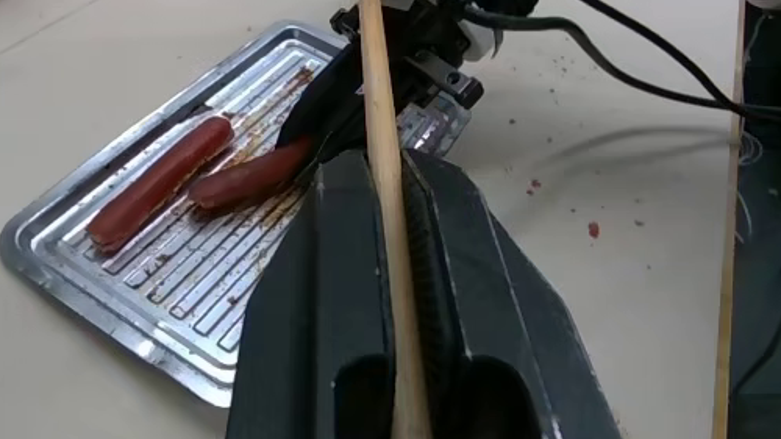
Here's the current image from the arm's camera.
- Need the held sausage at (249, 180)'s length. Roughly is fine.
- 59 mm, roughly.
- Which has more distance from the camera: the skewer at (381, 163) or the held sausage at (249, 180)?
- The held sausage is the more distant one.
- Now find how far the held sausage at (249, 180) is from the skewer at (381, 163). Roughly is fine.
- Close to 211 mm.
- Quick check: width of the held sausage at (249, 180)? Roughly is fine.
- Approximately 21 mm.
